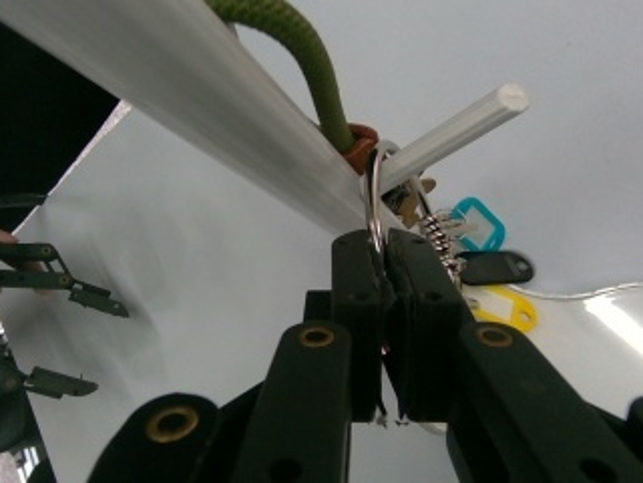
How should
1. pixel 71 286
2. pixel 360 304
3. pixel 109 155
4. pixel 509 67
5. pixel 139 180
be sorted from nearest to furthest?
1. pixel 360 304
2. pixel 509 67
3. pixel 71 286
4. pixel 139 180
5. pixel 109 155

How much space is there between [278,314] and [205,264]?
0.073 m

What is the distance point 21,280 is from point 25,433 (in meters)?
0.254

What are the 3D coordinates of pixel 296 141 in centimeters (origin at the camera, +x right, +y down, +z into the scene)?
(-0.5, -2.0, 8.9)

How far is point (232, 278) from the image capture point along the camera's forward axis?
0.309 m

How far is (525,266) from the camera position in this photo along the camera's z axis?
0.219 meters

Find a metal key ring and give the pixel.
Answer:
(374,188)

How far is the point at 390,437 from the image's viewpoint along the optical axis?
238 millimetres

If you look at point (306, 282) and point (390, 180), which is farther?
point (306, 282)

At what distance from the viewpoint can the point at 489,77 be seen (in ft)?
0.863

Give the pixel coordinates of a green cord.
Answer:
[304, 61]

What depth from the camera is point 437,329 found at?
0.075 meters

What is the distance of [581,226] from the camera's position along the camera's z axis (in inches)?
8.74

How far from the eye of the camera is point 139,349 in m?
0.330

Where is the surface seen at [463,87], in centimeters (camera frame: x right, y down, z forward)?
(8.9, -9.6, 26.9)

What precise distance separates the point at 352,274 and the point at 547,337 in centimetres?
16.2

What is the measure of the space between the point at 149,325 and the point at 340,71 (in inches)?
9.17

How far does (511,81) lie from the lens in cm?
25.6

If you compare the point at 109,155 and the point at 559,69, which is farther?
the point at 109,155

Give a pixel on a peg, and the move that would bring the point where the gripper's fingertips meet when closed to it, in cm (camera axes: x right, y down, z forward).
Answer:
[463,125], offset (1.7, -3.1, -1.9)
